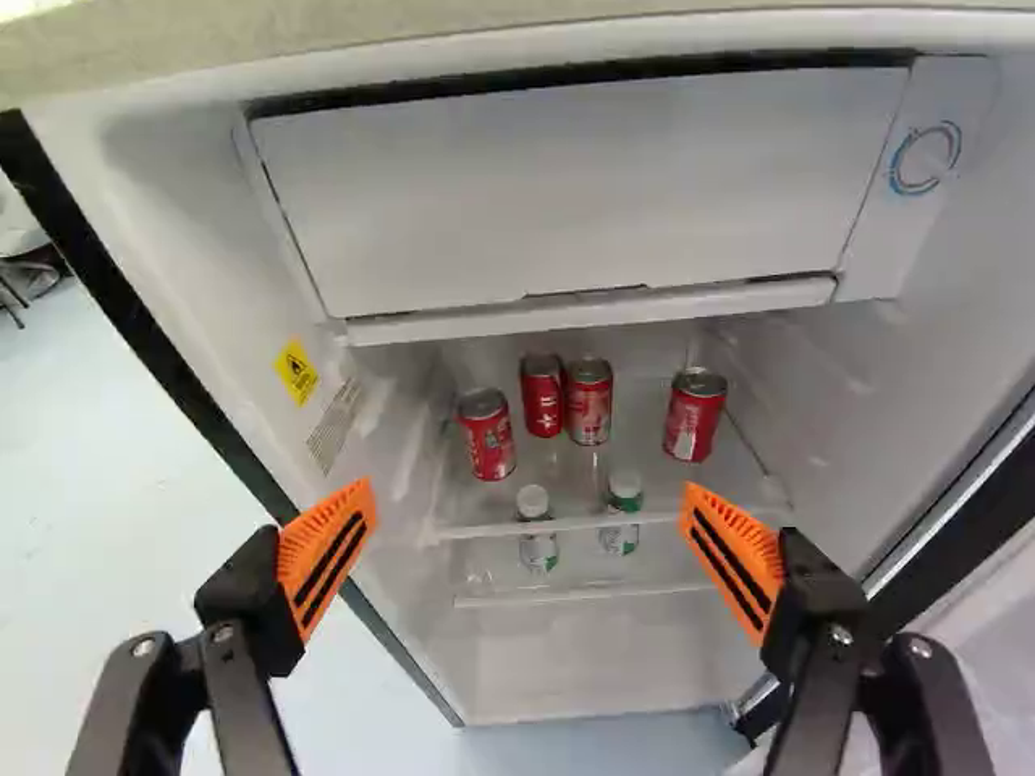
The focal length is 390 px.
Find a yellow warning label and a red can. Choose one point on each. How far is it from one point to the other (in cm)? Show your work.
Yellow warning label: at (293, 364), depth ≈ 22.5 cm
Red can: at (696, 404), depth ≈ 41.3 cm
Gap in the image plane ≈ 31.5 cm
Depth gap = 41.3 − 22.5 = 18.8 cm
Straight-line distance = √(gap in the image plane² + depth gap²) = √(31.5² + 18.8²) = 36.7 cm
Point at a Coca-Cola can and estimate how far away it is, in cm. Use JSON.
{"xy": [482, 413], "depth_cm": 41.0}
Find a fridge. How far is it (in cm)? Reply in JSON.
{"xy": [332, 241], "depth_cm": 21.7}
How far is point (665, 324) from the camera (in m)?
0.571
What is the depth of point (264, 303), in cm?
20.3
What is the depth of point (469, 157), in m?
0.196
